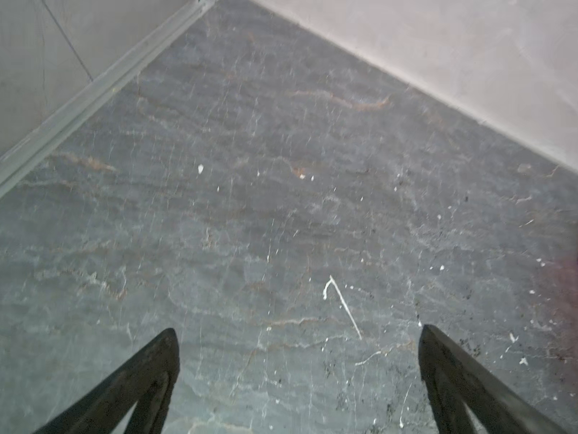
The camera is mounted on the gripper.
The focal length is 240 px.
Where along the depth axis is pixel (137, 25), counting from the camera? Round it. The camera is 40 centimeters from pixel (137, 25).
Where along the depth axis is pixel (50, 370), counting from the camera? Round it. The camera is 22 centimeters from pixel (50, 370).
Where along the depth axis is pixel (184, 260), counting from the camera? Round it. The camera is 27 centimeters from pixel (184, 260).
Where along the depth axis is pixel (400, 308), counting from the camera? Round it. The camera is 29 centimeters from pixel (400, 308).
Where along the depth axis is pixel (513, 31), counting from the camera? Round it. The camera is 35 centimeters from pixel (513, 31).
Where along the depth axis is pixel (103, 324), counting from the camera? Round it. The camera is 24 centimeters from pixel (103, 324).
